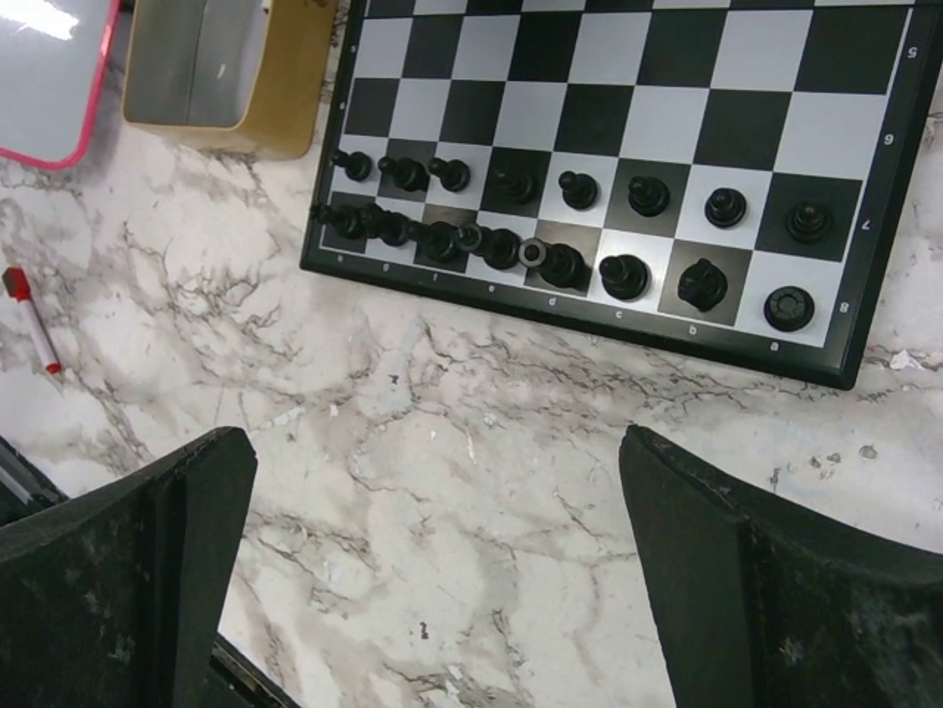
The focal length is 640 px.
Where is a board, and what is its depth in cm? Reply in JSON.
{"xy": [758, 96], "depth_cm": 25.6}
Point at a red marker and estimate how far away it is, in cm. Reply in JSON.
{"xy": [16, 279], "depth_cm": 53.1}
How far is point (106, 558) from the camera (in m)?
0.088
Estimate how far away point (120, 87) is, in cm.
48.2
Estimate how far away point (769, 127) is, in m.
0.254
